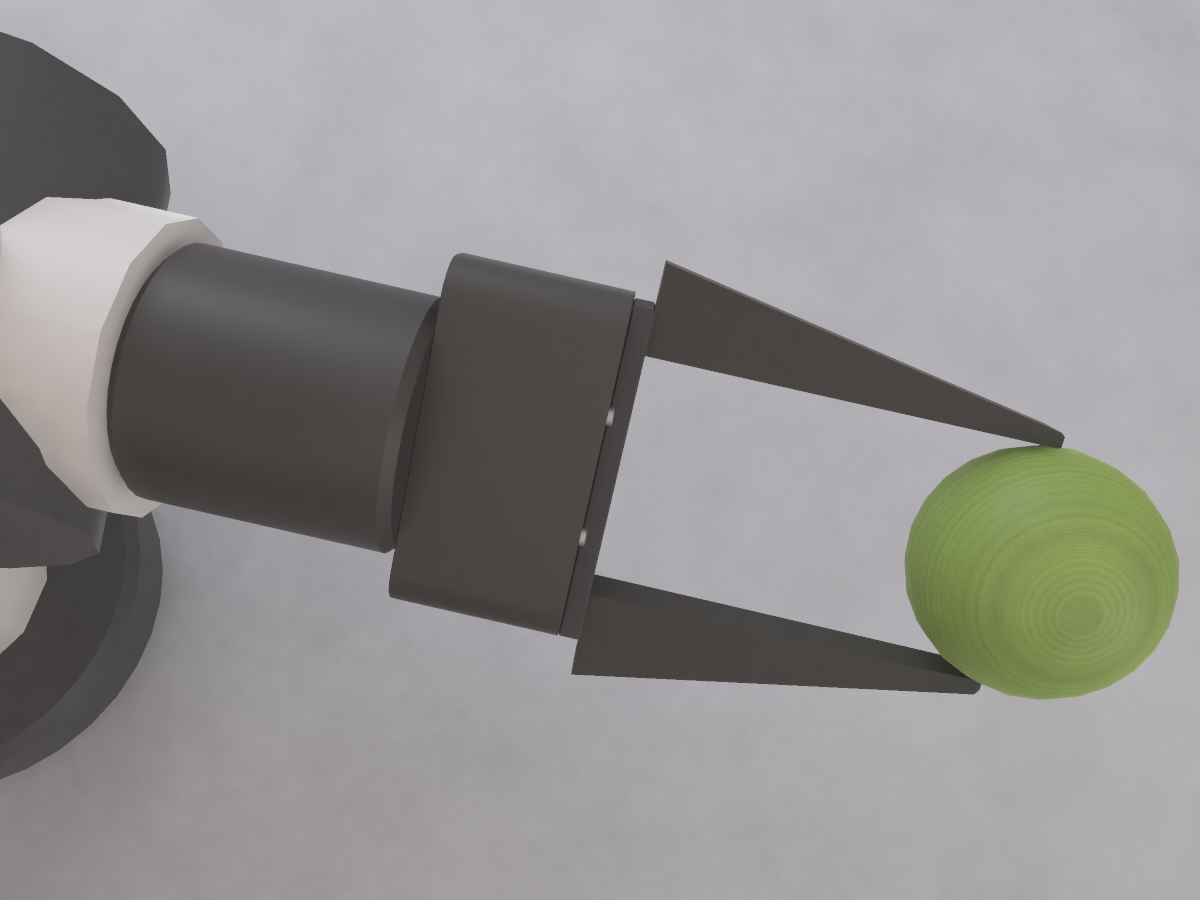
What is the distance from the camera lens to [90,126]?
0.903 feet

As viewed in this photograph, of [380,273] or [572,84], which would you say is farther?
[572,84]

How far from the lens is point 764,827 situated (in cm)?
39.2

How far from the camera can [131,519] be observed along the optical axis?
1.220 feet

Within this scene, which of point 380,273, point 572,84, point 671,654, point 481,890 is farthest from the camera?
point 572,84

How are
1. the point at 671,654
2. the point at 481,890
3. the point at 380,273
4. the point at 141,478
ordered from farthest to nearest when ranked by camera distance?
1. the point at 380,273
2. the point at 481,890
3. the point at 671,654
4. the point at 141,478

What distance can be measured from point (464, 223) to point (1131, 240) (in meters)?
0.323

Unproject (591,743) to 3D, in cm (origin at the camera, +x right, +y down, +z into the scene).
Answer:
(-0.3, 11.4, 39.5)

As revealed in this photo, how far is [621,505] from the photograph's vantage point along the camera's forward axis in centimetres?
42.7

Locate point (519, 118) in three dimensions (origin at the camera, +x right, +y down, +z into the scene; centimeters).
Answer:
(-3.8, -15.7, 48.4)

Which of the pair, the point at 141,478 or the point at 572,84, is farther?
the point at 572,84

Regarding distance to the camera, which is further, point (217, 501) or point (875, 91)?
point (875, 91)

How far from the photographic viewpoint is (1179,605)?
43.9cm

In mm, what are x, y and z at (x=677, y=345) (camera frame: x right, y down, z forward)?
(20, -27, 266)

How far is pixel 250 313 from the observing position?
0.252 m

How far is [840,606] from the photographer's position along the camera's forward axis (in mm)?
423

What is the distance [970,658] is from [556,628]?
109mm

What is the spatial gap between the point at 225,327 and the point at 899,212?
346 millimetres

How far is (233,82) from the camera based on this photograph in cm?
47.4

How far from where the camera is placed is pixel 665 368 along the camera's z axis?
45.0cm

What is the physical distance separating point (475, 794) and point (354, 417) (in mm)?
195

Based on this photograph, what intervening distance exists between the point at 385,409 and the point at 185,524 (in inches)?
7.81

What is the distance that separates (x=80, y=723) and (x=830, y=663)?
0.266m
